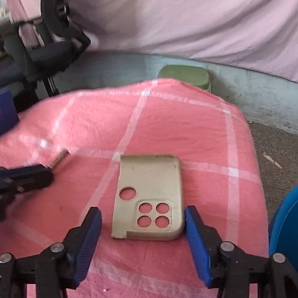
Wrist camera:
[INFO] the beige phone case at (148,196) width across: 0.048 m
